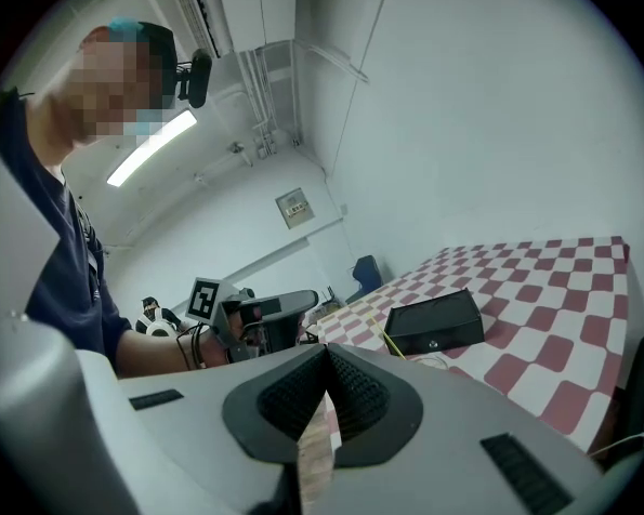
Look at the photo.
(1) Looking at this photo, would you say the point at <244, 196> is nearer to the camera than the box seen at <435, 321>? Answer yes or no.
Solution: no
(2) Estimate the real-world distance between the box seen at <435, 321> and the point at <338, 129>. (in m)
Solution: 1.903 meters
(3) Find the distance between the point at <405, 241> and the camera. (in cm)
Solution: 144.8 centimeters
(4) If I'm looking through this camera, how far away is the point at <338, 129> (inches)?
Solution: 58.3 inches
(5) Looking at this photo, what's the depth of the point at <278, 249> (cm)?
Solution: 257.8 centimeters
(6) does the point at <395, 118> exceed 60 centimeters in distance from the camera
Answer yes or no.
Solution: yes
